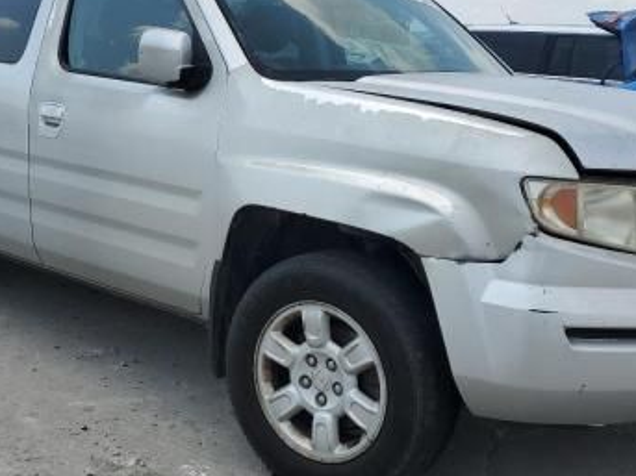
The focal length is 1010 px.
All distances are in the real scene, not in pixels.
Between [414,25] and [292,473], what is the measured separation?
196 cm

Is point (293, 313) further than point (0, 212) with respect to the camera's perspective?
No

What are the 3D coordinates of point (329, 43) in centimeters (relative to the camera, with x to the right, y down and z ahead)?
(4, -70, 363)

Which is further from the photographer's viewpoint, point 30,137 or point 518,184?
point 30,137

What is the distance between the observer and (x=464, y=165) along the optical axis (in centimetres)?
273

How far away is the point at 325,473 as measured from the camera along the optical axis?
3091mm

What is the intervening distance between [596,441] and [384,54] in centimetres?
164

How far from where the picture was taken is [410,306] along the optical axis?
288 cm

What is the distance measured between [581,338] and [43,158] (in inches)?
90.6

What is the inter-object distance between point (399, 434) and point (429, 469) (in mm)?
377

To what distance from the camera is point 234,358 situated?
324 centimetres

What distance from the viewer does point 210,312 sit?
3.42 metres

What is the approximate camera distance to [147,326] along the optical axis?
16.0 ft

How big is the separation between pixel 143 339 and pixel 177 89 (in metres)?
1.61

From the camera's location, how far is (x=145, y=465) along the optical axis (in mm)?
3367

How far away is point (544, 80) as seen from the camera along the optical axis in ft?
12.7

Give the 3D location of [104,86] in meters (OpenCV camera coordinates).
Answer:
(-0.80, -0.57, 3.74)

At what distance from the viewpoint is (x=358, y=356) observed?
2979 mm

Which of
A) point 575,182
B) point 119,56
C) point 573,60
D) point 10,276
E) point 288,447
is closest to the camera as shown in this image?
point 575,182

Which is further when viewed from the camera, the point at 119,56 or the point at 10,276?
the point at 10,276

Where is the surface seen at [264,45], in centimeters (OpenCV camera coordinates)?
(-19, -66, 345)

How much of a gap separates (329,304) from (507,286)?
58cm

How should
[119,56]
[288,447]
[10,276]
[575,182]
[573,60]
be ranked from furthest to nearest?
[573,60] > [10,276] > [119,56] > [288,447] > [575,182]
